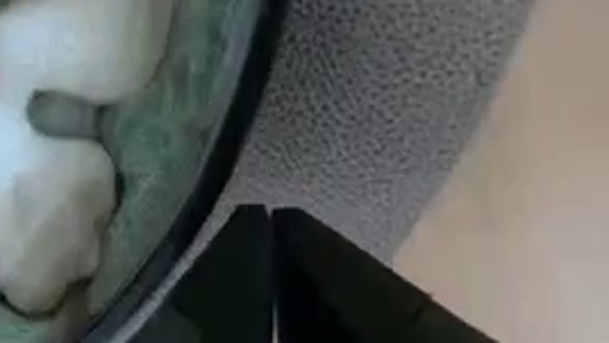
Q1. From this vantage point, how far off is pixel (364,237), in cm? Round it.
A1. 13 cm

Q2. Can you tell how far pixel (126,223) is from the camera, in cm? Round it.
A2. 12 cm

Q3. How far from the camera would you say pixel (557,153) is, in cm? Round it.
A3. 12 cm

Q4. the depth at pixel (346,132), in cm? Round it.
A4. 12 cm

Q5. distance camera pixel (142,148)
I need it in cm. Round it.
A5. 12 cm

